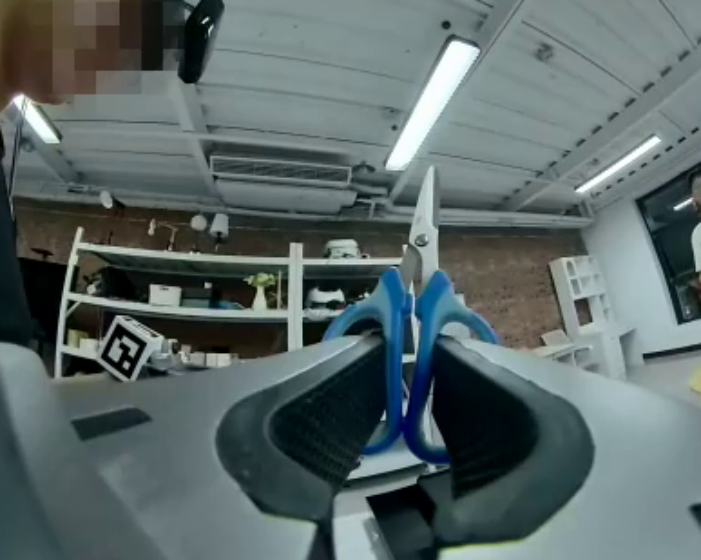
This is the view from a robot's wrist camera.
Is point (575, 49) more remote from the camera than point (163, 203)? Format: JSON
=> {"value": false}
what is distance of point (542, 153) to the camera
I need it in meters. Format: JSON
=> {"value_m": 2.44}
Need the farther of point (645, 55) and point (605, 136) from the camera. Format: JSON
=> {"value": "point (605, 136)"}
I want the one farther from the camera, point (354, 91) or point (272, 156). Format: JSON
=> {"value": "point (272, 156)"}
